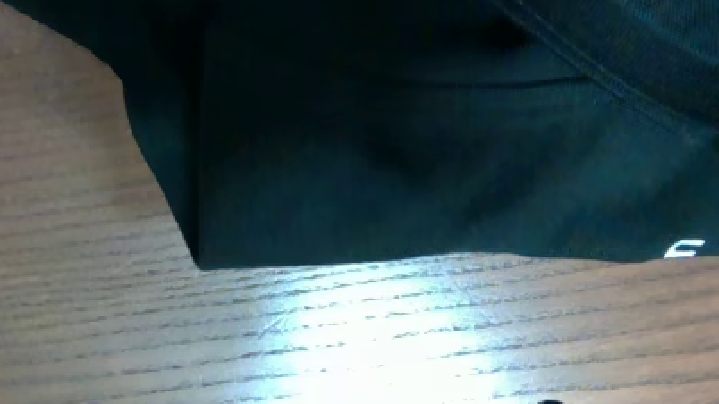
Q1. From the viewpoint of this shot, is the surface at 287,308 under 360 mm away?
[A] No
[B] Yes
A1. B

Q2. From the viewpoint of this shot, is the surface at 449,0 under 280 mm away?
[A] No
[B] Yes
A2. B

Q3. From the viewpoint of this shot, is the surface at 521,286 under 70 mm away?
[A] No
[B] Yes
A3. A

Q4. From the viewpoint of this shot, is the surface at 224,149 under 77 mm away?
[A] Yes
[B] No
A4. B

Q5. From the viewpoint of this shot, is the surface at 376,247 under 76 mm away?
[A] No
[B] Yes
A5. A

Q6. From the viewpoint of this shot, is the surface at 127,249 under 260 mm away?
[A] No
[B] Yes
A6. B

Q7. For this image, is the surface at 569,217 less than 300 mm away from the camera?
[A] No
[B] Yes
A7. B

